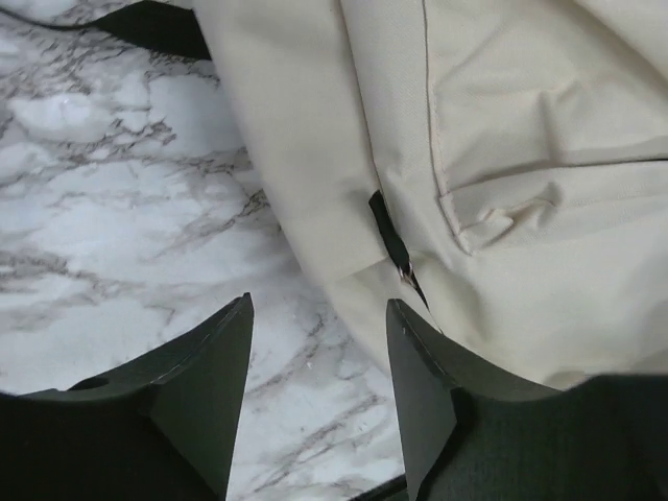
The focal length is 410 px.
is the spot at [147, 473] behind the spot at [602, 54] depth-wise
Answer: no
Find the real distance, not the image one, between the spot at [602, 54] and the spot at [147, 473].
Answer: 21.2 centimetres
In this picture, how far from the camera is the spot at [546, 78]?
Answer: 18.1 centimetres
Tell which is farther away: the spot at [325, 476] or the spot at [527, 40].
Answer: the spot at [325, 476]
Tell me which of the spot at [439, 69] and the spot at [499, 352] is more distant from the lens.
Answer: the spot at [499, 352]
